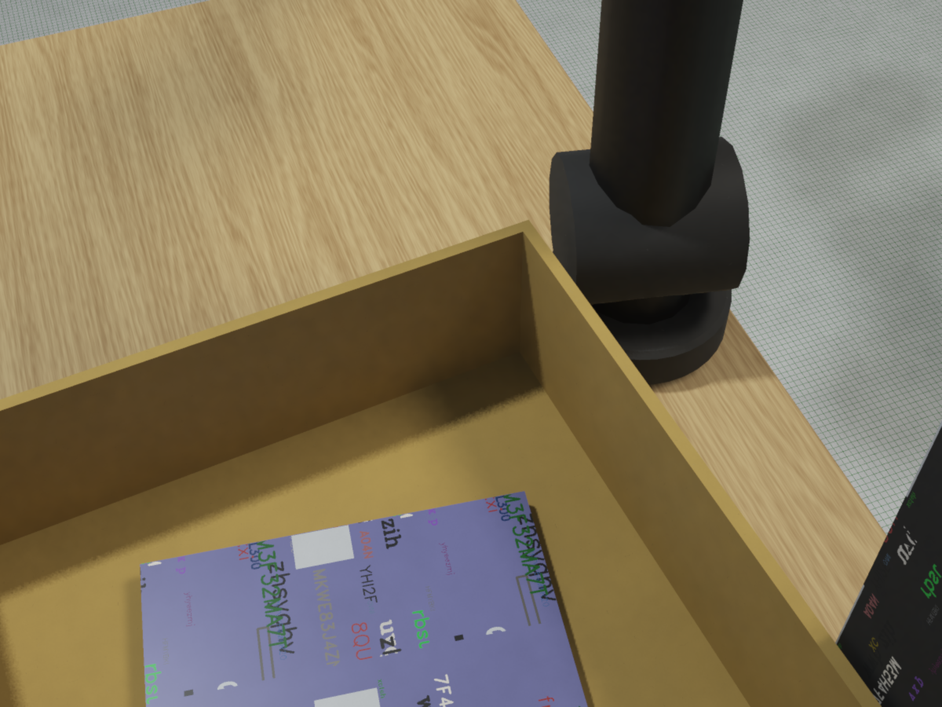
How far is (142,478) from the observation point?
0.759 meters

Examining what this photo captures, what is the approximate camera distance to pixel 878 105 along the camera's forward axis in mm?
1960

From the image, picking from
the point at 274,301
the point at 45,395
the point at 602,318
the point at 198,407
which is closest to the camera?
the point at 45,395

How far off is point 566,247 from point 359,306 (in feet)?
0.470

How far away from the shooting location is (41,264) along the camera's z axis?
90.5 centimetres

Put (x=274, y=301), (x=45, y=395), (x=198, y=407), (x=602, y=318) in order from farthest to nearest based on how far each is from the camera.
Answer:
(x=274, y=301) > (x=602, y=318) > (x=198, y=407) > (x=45, y=395)

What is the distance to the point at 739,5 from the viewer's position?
0.647m

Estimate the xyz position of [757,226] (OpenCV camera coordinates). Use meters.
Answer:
(0.427, -0.189, 1.783)

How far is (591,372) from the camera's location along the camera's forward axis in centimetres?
72.3

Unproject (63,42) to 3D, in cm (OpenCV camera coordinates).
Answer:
(-36.9, -28.1, 108.5)

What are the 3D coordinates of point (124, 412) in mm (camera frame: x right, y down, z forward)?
(-205, 35, 709)

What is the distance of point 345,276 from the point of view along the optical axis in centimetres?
89.3

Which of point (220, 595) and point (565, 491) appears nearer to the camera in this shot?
point (220, 595)

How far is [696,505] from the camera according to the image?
2.115ft

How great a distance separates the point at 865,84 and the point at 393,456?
149.5cm

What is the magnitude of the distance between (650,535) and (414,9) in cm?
60.0

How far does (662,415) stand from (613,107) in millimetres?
181

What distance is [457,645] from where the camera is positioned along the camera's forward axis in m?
0.681

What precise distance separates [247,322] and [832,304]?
1.168m

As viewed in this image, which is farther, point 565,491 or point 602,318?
point 602,318

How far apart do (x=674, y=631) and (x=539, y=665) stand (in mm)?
86

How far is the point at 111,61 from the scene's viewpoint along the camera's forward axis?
106.6 centimetres
